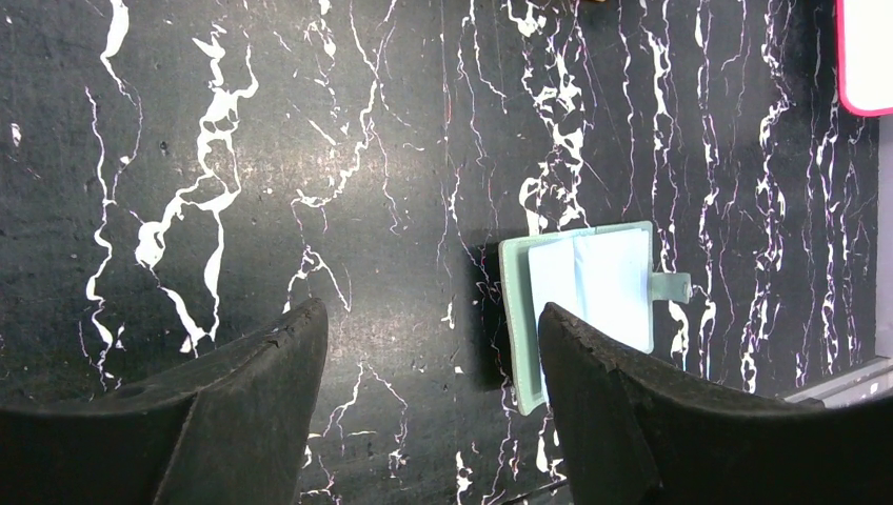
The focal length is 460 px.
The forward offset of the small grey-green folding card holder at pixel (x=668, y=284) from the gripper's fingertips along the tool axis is 124 mm.
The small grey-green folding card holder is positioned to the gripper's right.
